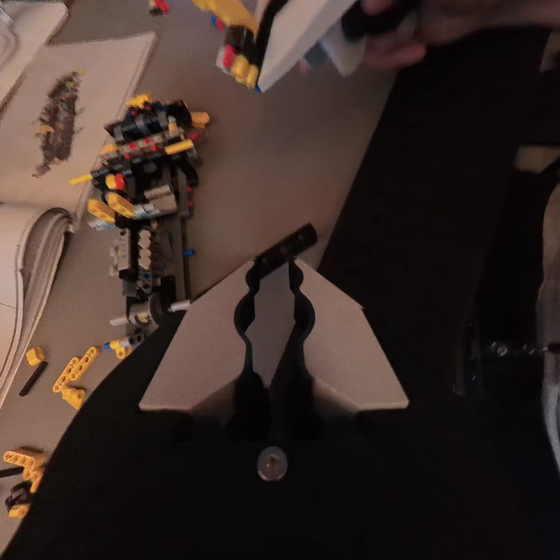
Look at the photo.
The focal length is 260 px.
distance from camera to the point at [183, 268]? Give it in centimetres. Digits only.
21.6

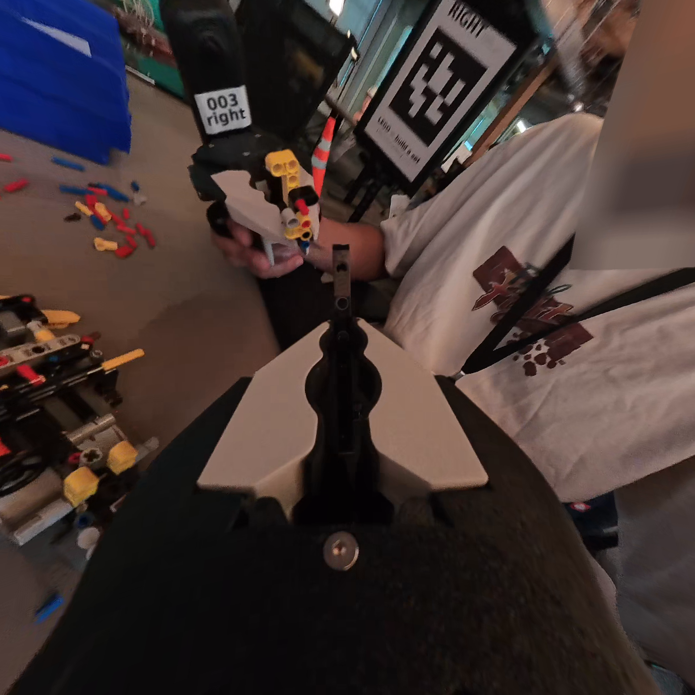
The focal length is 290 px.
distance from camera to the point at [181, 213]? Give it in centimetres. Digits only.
37.0

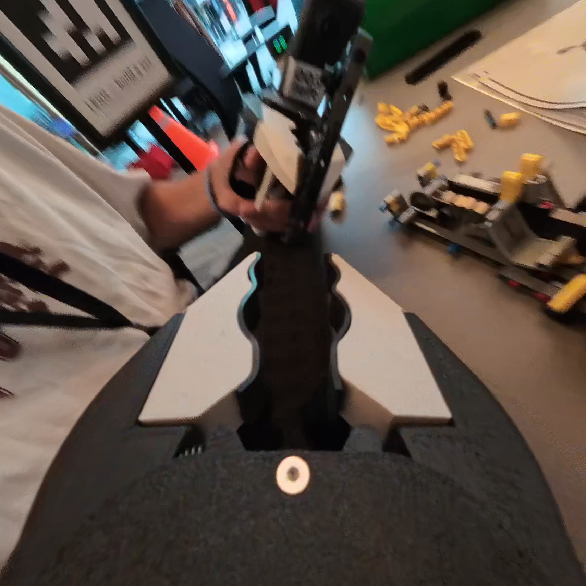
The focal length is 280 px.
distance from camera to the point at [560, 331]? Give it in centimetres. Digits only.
16.2

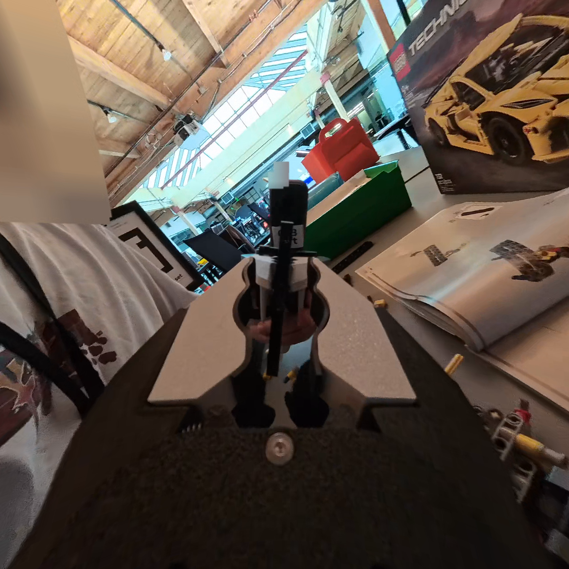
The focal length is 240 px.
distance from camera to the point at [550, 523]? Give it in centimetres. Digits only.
10.4

